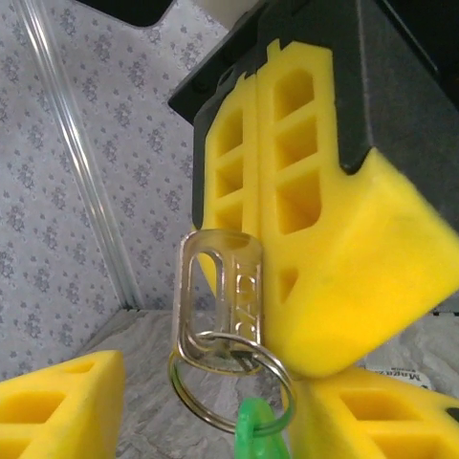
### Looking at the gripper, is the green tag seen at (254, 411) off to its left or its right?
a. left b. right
b.

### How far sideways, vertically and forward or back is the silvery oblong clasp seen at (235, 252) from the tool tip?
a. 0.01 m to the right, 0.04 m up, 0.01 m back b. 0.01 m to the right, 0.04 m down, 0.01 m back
a.

